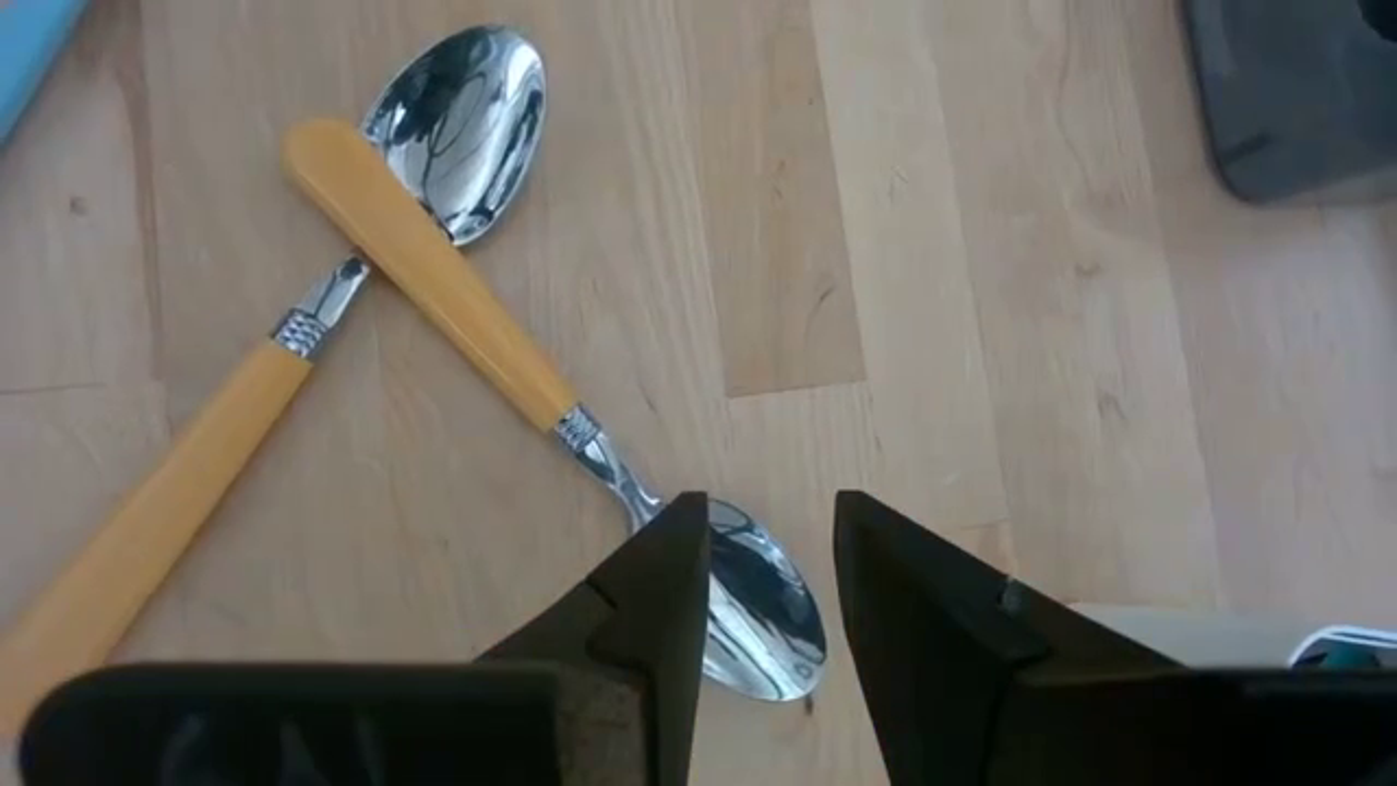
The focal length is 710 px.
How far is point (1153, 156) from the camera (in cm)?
27.4
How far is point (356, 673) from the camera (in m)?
0.035
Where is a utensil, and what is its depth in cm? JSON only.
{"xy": [765, 656], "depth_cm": 17.9}
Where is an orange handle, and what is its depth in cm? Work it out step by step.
Pixel: (337, 167)
Edge pixels: (296, 126), (571, 407)
Apparent size = sqrt((571 - 296)^2 + (407 - 126)^2) = 393 px
Physical size: about 9.6 cm
Distance from the camera = focal length * physical size / apparent size = 710 * 9.6 / 393 = 17.3 cm
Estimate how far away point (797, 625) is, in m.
0.184
